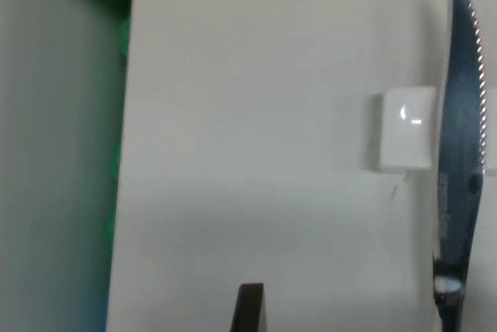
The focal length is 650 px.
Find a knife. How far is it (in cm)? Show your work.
Pixel: (460, 145)
Edges: (438, 183), (482, 185)
Size in pixels = sqrt((482 - 438)**2 + (185 - 183)**2) = 44 px
Actual size ~ 1.6 cm
Depth = focal length * actual size / size in pixels = 650 * 1.6 / 44 = 23.6 cm
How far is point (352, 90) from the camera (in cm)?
27.2
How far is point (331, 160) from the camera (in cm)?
27.2
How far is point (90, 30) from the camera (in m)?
0.492
